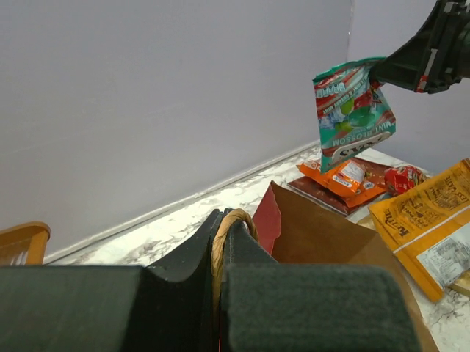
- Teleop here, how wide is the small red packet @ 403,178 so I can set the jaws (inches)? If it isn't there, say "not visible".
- approx. 1.9 inches
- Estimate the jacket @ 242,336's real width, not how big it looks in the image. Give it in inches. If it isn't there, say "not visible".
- not visible
